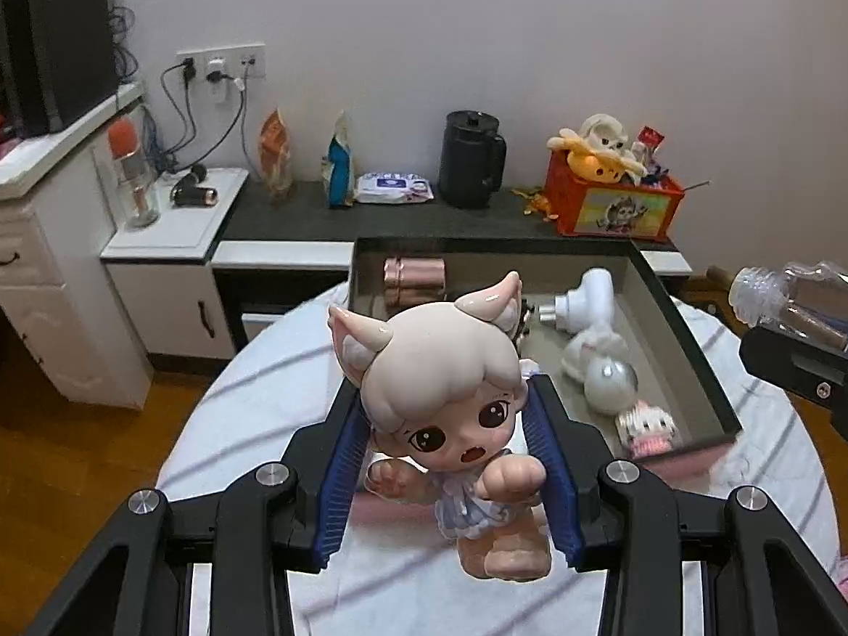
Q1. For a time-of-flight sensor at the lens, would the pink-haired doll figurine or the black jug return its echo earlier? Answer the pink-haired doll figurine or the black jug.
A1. The pink-haired doll figurine

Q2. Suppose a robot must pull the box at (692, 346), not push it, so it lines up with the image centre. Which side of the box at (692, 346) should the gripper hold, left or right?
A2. Left

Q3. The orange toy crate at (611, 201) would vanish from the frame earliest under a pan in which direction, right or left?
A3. Left

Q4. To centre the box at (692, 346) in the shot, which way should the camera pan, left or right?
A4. Right

